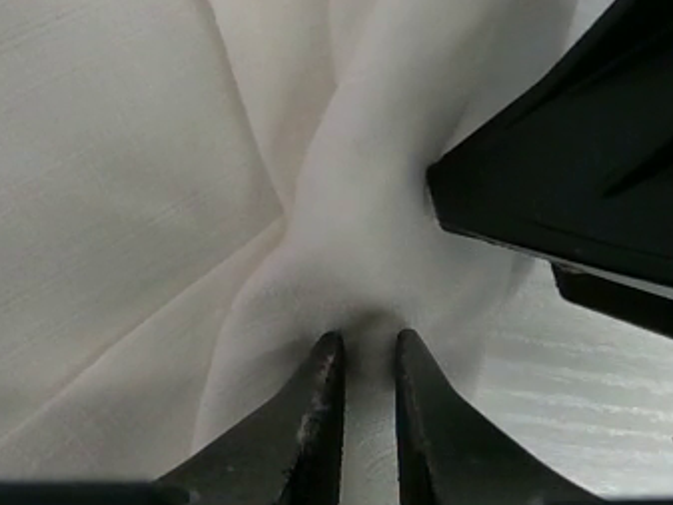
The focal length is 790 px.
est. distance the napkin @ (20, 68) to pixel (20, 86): 0.3 centimeters.
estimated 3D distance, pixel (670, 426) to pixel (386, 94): 12.0 centimeters.
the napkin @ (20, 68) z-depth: 13.4 centimeters.
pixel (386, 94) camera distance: 14.8 centimeters.
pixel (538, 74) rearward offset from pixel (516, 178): 4.9 centimeters.
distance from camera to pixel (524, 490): 7.6 centimeters.
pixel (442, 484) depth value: 7.7 centimeters.
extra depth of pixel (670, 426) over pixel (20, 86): 6.6 centimeters.
